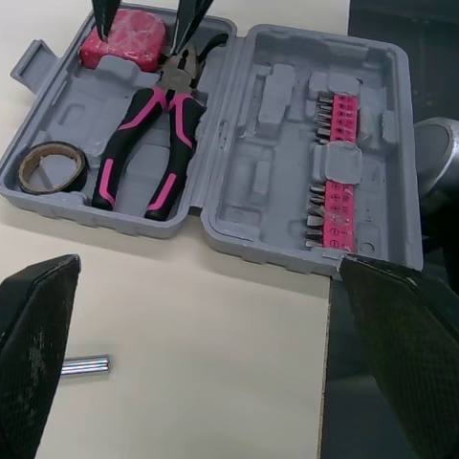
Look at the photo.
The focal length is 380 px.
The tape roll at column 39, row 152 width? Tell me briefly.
About 4.3cm.
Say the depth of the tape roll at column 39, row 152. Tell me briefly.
24.0cm, roughly.
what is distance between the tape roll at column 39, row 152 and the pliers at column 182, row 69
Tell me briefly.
Somewhere around 12.0cm.
